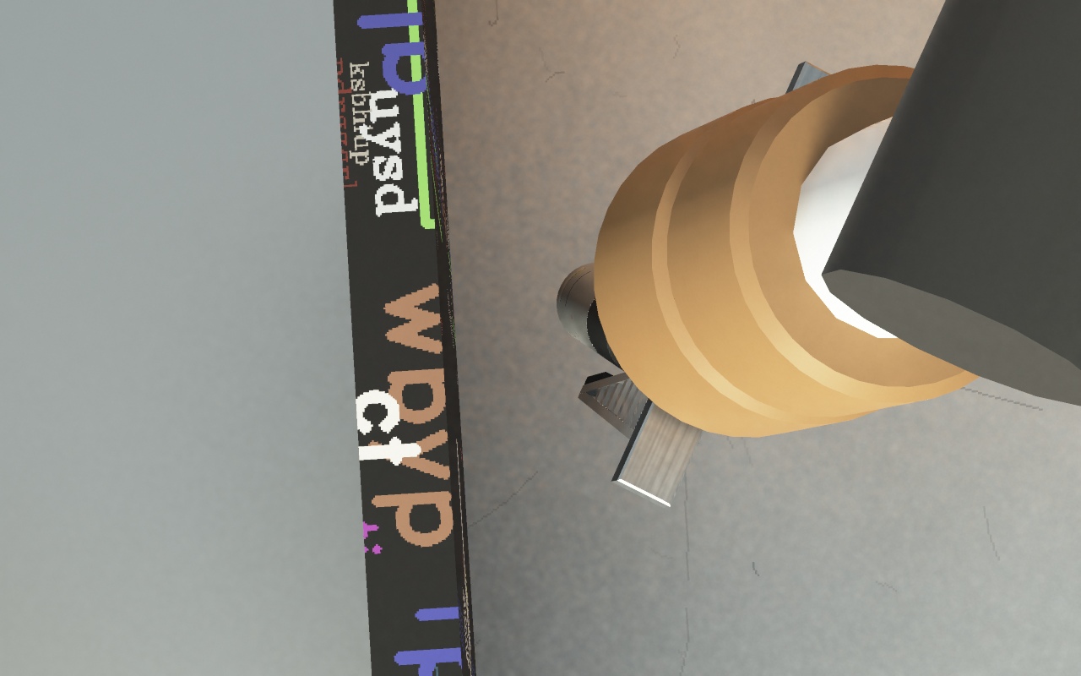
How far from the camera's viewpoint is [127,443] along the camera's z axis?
2.05 m

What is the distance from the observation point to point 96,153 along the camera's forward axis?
2.08 m

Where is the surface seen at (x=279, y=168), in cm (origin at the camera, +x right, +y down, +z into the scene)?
(-13.5, -8.8, 207.5)

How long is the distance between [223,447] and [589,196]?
2.968 feet

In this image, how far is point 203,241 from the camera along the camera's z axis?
81.43 inches

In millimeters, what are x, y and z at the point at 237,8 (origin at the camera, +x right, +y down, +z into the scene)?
(-158, -172, 2088)

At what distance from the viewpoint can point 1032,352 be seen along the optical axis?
0.71 meters

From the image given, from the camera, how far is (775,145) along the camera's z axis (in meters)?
0.80

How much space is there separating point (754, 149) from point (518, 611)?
374 mm

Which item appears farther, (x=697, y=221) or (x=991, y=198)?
(x=697, y=221)

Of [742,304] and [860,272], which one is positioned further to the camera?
[742,304]

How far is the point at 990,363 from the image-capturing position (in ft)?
2.43

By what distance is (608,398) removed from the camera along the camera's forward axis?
950 millimetres

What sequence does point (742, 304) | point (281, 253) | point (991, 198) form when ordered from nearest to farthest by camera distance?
point (991, 198)
point (742, 304)
point (281, 253)

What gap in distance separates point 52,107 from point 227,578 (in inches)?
10.36

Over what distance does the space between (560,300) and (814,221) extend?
0.772 feet

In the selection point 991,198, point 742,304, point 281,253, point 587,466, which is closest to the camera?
point 991,198

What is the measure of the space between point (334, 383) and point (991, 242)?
136.4 cm

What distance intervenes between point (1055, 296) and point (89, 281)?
139.7 cm

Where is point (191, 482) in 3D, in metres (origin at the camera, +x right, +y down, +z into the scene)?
(-0.179, 0.074, 2.048)

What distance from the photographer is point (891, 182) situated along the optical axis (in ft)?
2.36

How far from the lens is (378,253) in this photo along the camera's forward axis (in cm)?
89.8

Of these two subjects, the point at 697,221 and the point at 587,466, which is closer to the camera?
the point at 697,221
